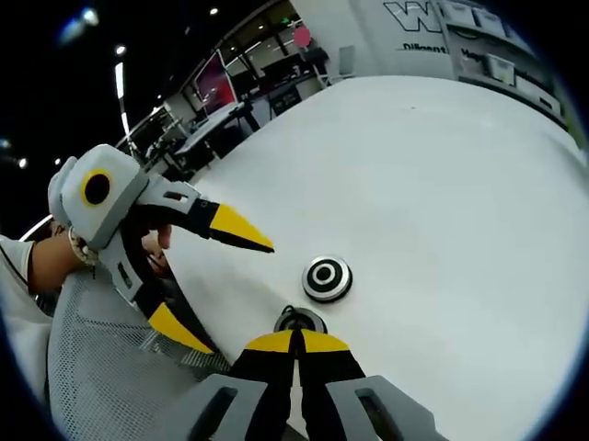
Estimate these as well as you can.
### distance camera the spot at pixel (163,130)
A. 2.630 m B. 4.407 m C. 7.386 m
A

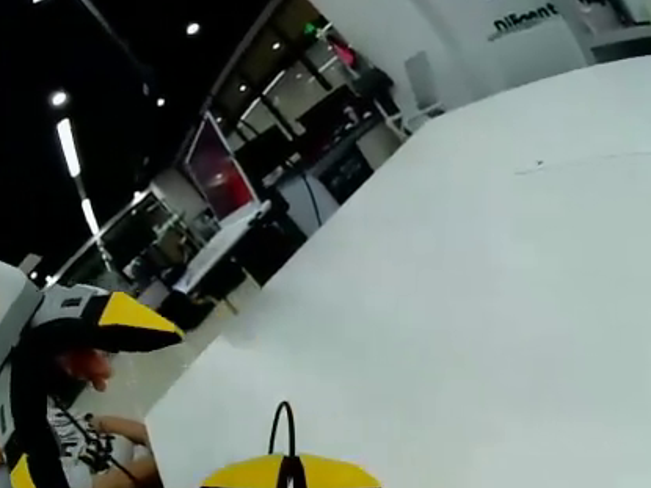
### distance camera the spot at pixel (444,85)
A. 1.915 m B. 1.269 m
A

